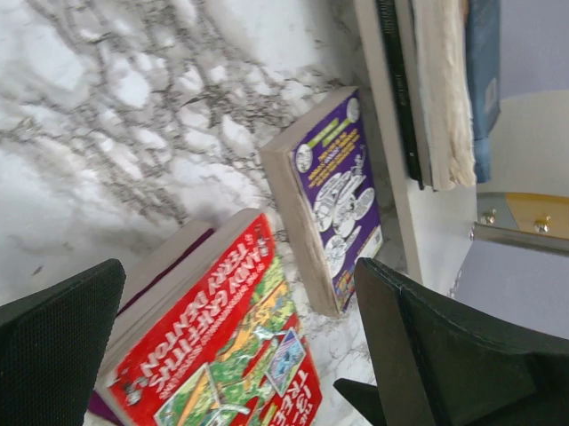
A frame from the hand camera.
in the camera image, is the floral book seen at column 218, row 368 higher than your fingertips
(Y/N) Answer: N
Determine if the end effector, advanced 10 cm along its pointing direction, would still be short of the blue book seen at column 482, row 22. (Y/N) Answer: Y
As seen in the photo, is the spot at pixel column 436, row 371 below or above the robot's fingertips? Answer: below
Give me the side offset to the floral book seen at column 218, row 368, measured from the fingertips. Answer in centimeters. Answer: 1.5 cm left
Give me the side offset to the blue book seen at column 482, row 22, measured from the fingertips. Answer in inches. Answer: 7.6 in right
